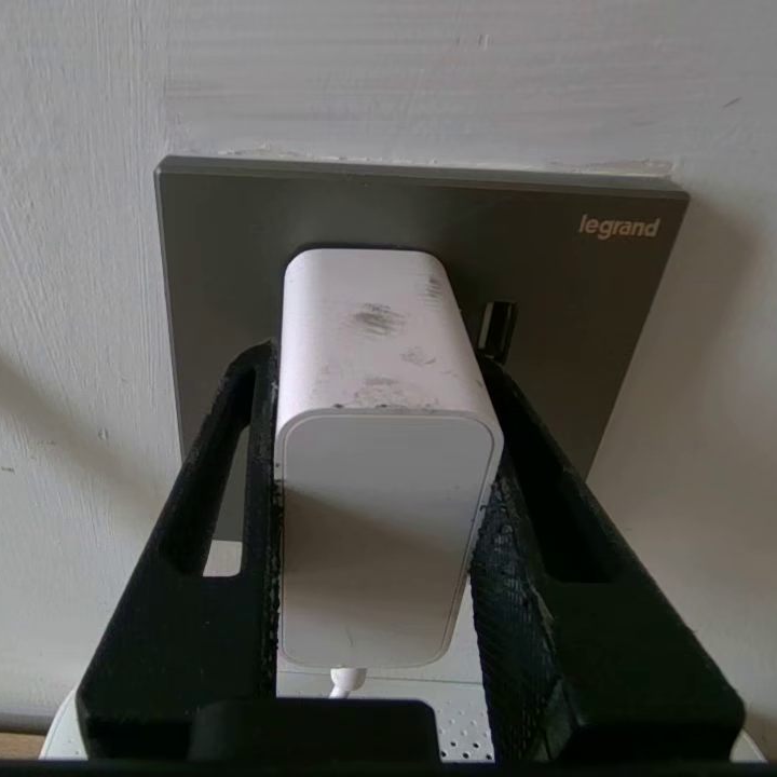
Going by the picture, should the dark grey wall socket be shifted right or left to make it less off-centre?
[A] right [B] left
Answer: [B]
Turn this picture upside down. Is the dark grey wall socket then on the left or right of the white adapter?
[A] right [B] left
Answer: [B]
Which side of the photo, top or bottom, should a crop start from so that the dark grey wall socket disappears before the white adapter?
[A] bottom [B] top
Answer: [B]
